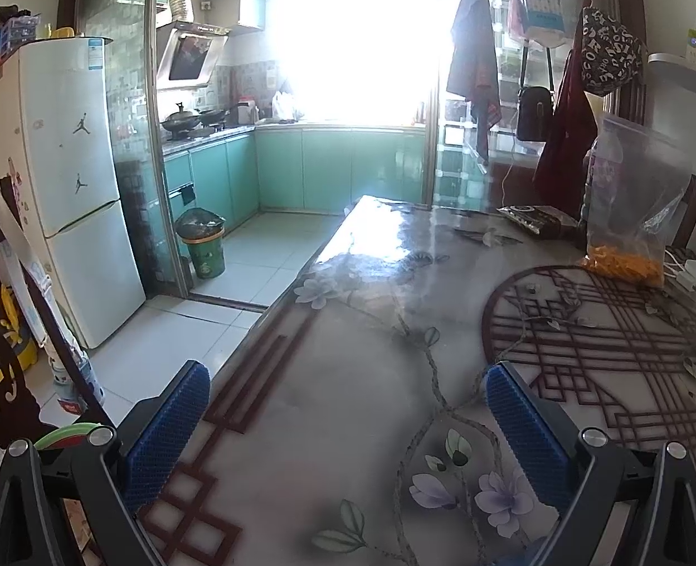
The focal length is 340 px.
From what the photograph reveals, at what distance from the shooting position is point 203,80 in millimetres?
2315

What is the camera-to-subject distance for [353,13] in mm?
2285

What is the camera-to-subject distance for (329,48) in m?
2.504

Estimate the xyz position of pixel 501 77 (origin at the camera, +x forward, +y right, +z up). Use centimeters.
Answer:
(89.6, 50.5, 66.8)

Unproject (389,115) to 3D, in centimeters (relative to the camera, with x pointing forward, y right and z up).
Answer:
(260.6, 35.0, 139.7)

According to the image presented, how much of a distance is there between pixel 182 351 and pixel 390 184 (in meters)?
1.931

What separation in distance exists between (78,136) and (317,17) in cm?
236.5

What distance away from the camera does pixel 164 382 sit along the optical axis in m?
1.214

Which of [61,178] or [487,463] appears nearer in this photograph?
[487,463]

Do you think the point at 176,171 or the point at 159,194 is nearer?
the point at 159,194

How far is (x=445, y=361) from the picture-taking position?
1.016 ft

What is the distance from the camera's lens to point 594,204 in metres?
0.438

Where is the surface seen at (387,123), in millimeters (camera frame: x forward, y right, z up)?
(2402, 298, 1211)

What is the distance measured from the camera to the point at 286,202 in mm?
2855

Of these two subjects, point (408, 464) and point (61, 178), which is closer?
point (408, 464)

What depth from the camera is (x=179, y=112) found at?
79.32 inches

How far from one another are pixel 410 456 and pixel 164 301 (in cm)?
182.8

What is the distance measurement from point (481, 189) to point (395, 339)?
98.2 centimetres

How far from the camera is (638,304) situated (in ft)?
1.219

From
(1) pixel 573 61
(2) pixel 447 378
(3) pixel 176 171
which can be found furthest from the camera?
(3) pixel 176 171

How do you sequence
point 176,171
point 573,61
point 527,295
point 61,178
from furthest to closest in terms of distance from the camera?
point 176,171
point 61,178
point 573,61
point 527,295

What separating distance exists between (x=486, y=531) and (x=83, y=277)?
1.688 metres

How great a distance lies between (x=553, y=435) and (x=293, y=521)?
179mm
